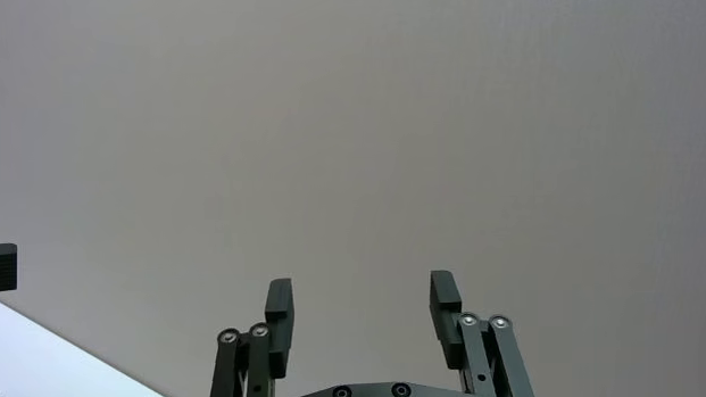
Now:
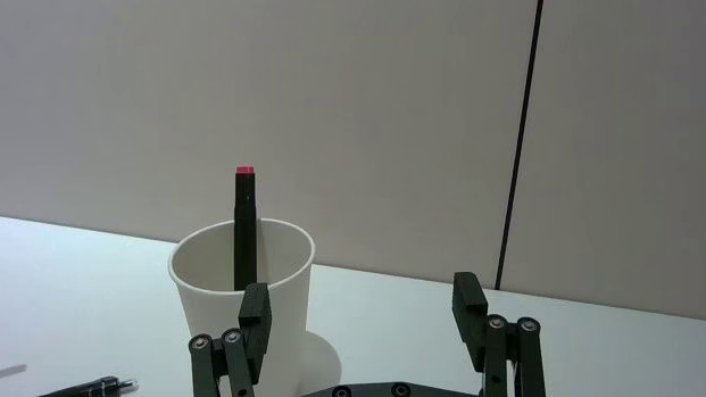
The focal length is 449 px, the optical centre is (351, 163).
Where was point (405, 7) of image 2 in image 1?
[633, 193]
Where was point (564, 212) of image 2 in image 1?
out of view
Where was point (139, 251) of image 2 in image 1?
out of view
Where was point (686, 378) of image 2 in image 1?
out of view
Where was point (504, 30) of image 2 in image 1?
out of view
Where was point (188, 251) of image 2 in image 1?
out of view
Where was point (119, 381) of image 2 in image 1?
out of view
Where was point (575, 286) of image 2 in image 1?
out of view
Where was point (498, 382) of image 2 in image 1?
on the gripper
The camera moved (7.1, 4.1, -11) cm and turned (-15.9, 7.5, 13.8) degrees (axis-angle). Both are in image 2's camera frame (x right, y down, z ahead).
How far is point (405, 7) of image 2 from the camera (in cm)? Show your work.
Match in image 1: (633, 193)
Lens distortion: small
Without the rotation = (633, 193) rotated by (15.9, -7.5, -13.8) degrees = (551, 10)
Disparity in x = 551 - 405 = 146 px
Pixels from centre = 551 - 351 = 200 px
Depth = (focal length · move right - pixels from centre · move ahead) / disparity = (449 · 7.1 - 200 · (-11)) / 146 = (3187.9 - (-2200)) / 146 = 5387.9 / 146 = 36.9 cm
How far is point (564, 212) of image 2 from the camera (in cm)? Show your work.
Match in image 1: out of view, so can't triangulate
Estimated depth ≈ 38.9 cm
